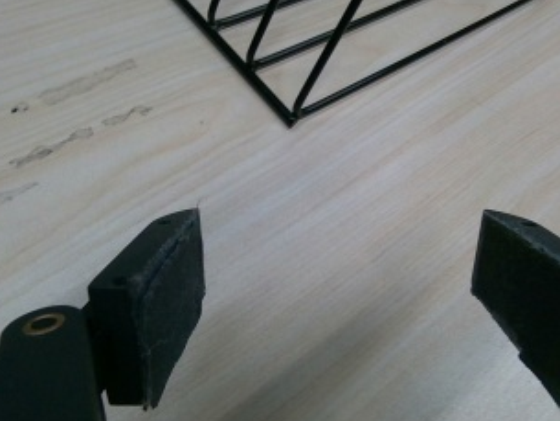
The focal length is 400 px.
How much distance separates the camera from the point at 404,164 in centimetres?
16.2

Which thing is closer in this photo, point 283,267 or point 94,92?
point 283,267

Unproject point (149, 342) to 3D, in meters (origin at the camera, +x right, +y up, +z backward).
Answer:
(-0.022, -0.023, -0.070)

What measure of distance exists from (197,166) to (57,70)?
0.08 meters

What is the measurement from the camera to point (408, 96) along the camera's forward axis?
18.0 centimetres

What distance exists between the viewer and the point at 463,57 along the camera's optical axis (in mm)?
196

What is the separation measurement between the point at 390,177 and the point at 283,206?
46mm

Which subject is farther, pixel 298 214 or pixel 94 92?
pixel 94 92

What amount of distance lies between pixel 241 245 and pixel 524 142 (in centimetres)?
13.4

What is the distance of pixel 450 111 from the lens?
177 millimetres

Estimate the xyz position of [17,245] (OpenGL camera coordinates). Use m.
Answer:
(-0.086, -0.011, -0.136)

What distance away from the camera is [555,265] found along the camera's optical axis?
7.0 cm

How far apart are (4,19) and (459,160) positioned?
0.690ft

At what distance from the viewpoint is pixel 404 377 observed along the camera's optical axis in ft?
0.40

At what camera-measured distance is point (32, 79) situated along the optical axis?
0.17 meters

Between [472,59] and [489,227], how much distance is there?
142mm

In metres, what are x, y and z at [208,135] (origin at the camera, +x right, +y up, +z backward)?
(-0.028, 0.030, -0.162)

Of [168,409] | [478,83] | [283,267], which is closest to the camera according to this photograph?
[168,409]

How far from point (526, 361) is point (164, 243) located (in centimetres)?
7.8

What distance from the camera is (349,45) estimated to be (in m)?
0.19

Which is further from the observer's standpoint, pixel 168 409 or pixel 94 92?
pixel 94 92

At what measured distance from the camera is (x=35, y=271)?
0.435ft

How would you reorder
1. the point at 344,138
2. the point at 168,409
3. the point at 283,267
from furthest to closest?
the point at 344,138
the point at 283,267
the point at 168,409
